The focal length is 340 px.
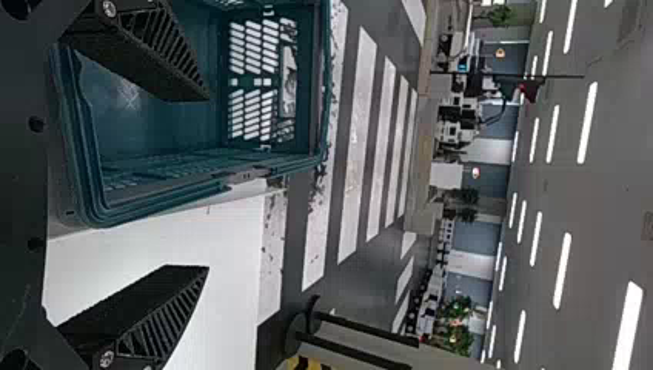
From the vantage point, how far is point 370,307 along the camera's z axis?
4.837 meters

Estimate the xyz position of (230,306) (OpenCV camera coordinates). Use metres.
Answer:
(-0.158, 0.202, 0.547)

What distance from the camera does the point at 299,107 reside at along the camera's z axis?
0.422 m

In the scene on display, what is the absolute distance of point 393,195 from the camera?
522.5 centimetres

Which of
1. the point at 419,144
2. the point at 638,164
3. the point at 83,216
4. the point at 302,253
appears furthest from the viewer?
the point at 419,144

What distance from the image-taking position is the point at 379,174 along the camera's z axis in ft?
14.221

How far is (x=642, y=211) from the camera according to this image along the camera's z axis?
10.793ft

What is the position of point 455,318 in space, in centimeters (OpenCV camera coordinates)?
(391.4, 411.7, 1013.1)

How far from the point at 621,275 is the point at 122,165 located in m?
4.715

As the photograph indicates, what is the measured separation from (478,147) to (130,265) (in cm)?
1546.4

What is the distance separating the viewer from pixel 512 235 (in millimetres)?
11037

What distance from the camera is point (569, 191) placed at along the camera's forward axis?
5.685 meters

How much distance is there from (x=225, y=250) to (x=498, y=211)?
15332 mm

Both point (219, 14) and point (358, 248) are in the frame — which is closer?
point (219, 14)

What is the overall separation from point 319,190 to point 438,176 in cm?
646.5

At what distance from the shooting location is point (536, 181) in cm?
835.1

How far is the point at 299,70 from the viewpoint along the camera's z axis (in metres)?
0.414

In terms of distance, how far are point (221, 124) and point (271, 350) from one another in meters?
2.199

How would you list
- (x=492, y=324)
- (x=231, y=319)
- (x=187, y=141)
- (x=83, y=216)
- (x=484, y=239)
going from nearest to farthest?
1. (x=83, y=216)
2. (x=187, y=141)
3. (x=231, y=319)
4. (x=492, y=324)
5. (x=484, y=239)

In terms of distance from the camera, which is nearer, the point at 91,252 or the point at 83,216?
the point at 83,216

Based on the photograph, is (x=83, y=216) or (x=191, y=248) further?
(x=191, y=248)

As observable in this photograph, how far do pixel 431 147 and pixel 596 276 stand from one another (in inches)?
166.12

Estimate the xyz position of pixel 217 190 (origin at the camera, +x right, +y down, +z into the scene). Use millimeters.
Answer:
(-85, 5, 260)
